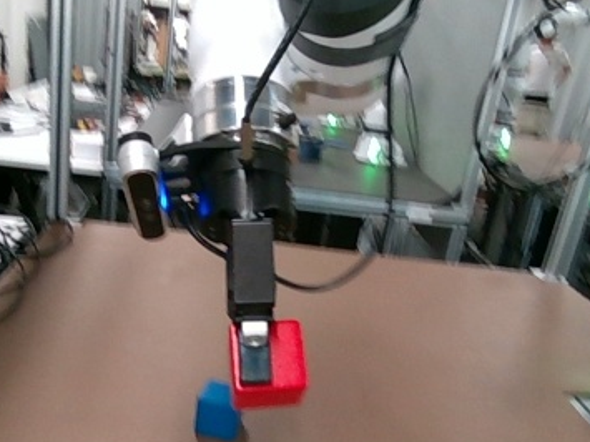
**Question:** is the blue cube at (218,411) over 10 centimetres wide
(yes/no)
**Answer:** no

